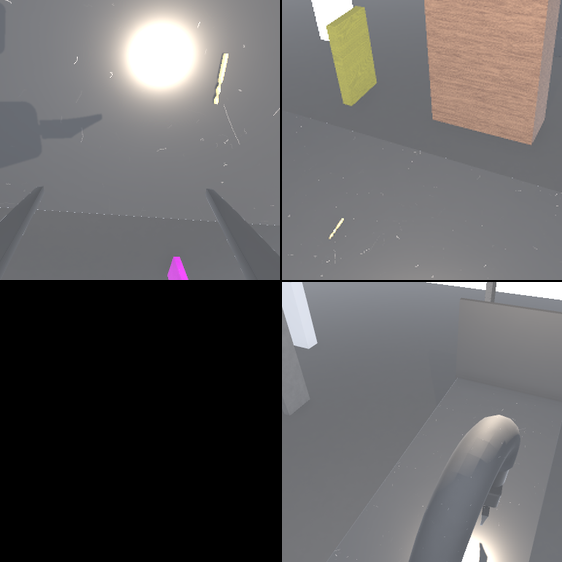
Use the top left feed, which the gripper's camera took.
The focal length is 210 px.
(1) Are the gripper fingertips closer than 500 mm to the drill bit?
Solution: yep
